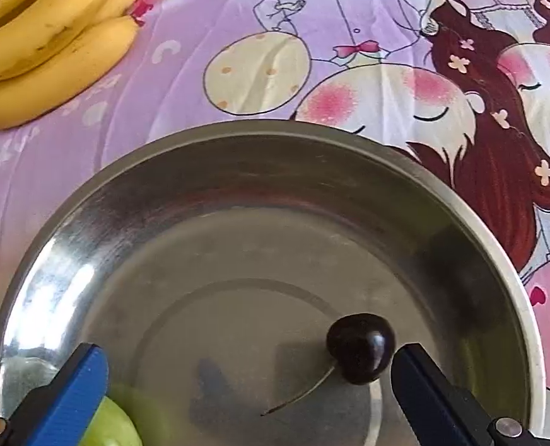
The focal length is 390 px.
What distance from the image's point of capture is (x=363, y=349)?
0.135 meters

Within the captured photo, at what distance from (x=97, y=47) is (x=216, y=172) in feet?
0.446

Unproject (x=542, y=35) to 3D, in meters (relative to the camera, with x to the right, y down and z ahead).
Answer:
(0.179, -0.125, 0.189)

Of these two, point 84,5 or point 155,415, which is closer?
point 155,415

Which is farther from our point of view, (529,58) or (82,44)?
(82,44)

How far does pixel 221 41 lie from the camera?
216 millimetres

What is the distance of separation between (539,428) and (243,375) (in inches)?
4.83

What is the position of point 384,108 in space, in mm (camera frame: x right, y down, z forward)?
(55, -57, 182)

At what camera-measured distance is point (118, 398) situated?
155 mm

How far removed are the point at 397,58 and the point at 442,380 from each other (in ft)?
0.555

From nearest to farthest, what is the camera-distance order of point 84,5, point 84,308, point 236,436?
point 236,436, point 84,308, point 84,5

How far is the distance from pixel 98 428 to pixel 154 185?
4.19 inches

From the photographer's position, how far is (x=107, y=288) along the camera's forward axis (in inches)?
6.74

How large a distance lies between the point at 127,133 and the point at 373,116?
5.09 inches

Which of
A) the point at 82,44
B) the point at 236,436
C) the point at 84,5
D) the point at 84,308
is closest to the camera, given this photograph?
the point at 236,436

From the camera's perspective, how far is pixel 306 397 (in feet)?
0.484

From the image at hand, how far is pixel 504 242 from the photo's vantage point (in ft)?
0.505

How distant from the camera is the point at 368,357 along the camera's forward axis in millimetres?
134

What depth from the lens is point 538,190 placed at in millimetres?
159

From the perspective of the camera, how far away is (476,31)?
0.197 metres

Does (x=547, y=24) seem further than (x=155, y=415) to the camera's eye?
Yes

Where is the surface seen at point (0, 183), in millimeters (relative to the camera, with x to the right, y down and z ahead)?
(-179, -28, 206)

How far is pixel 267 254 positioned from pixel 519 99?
162 millimetres
